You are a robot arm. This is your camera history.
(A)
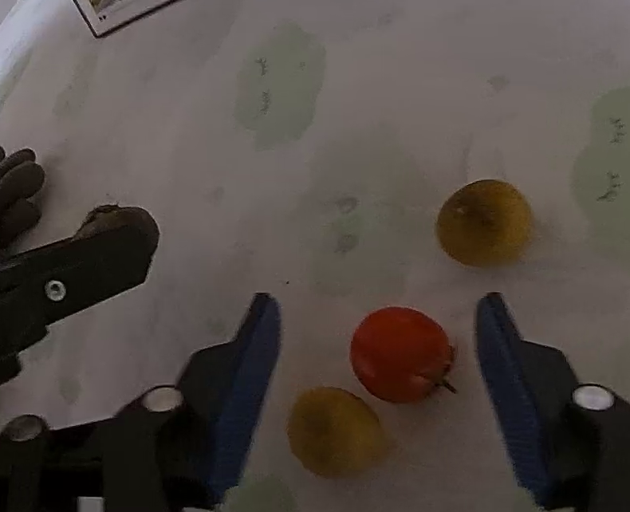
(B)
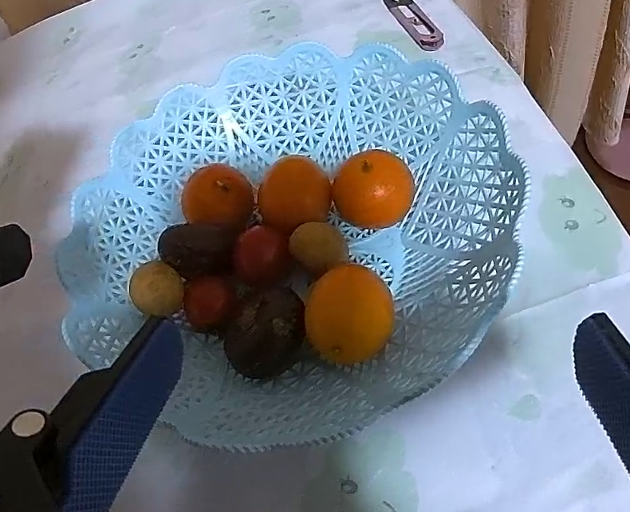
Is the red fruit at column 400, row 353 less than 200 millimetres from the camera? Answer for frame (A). yep
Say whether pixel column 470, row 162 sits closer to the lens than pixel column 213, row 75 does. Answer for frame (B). yep
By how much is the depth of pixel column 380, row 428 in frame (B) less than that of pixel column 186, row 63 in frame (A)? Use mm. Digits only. 60
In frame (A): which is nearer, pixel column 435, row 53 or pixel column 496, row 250 pixel column 496, row 250
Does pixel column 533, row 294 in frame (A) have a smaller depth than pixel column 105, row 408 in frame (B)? nope
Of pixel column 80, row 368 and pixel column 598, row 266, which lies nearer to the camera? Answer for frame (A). pixel column 598, row 266
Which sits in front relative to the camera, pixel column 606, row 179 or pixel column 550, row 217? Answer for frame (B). pixel column 550, row 217
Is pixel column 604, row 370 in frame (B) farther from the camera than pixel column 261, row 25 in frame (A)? nope
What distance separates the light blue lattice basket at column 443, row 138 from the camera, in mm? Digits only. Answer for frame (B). 230
